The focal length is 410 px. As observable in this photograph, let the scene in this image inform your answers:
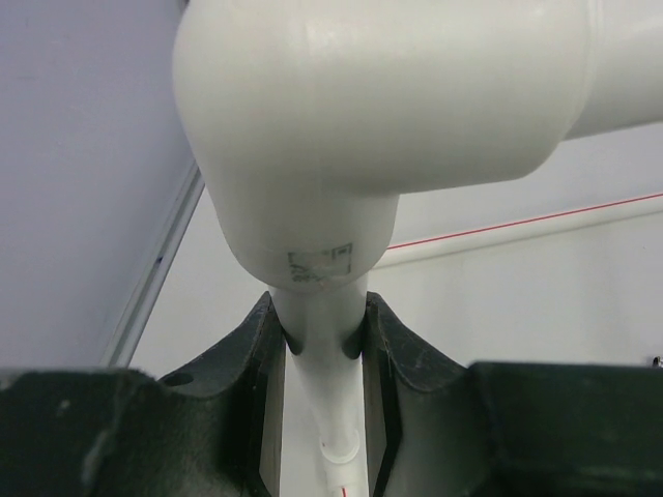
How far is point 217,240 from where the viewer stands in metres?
0.50

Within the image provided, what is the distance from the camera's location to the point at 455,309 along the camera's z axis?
432 mm

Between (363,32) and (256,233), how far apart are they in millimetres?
43

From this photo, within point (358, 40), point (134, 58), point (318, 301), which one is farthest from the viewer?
point (134, 58)

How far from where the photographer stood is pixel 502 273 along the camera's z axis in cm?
45.1

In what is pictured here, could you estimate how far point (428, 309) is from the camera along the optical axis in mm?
434

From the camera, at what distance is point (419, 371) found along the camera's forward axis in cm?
7.9

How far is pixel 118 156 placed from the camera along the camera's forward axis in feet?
1.52

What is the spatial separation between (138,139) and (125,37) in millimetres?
111

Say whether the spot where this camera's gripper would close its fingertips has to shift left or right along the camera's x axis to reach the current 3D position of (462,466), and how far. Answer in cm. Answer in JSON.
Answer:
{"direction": "right", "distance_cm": 1.9}

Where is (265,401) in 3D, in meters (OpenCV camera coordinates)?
(-0.018, 0.041, 0.112)

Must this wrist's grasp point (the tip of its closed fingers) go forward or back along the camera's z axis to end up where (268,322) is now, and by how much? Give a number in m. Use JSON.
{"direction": "back", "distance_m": 0.029}

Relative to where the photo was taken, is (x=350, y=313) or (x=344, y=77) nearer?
(x=344, y=77)

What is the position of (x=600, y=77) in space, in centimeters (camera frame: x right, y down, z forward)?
(4.6, -3.0, 7.0)

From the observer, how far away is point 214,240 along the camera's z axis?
0.50 m

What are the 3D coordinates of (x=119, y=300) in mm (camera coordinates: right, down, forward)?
(-258, 61, 490)

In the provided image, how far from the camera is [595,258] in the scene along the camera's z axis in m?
0.46

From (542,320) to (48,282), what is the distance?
494 mm

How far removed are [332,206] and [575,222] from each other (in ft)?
1.63

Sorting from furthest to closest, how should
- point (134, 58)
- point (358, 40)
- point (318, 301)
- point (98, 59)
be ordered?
point (134, 58) > point (98, 59) > point (318, 301) > point (358, 40)

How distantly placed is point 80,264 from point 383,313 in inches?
16.19

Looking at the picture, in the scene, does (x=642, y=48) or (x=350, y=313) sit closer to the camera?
(x=642, y=48)

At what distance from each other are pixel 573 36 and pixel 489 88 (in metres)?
0.02

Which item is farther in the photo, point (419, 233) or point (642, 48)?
point (419, 233)

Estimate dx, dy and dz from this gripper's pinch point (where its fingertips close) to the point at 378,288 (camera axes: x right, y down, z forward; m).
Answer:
(0.054, 0.023, 0.300)

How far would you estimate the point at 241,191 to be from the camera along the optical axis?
0.08 meters

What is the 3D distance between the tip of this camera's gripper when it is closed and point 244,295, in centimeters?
32.1
